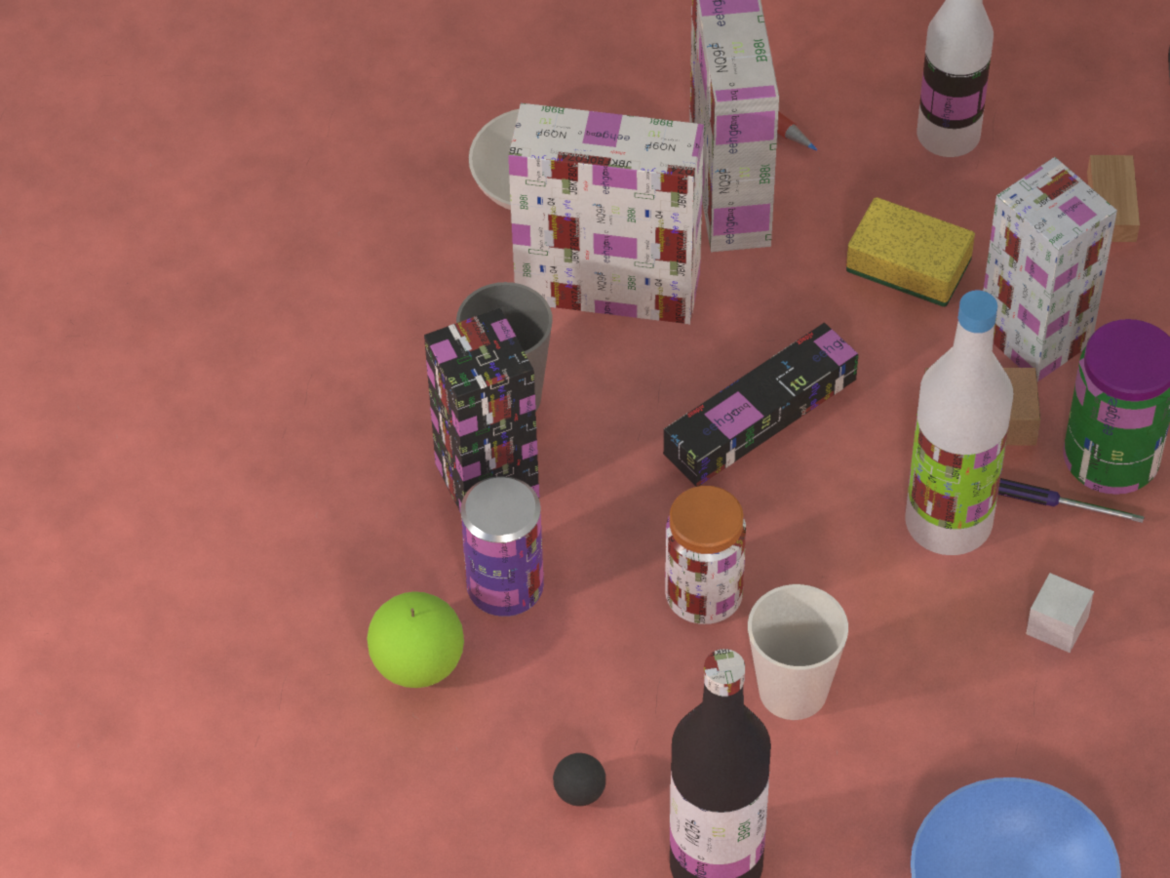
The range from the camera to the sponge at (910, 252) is 2.94 meters.
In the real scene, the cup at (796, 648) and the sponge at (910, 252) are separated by 0.43 meters, point to point.
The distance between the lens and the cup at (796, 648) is 2.72 meters.
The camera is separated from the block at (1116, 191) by 3.00 meters.
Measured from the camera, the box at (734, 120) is 2.85 meters away.
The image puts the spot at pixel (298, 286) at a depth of 2.98 meters.
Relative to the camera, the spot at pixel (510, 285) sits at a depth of 2.83 meters.
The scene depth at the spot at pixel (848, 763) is 2.68 meters.
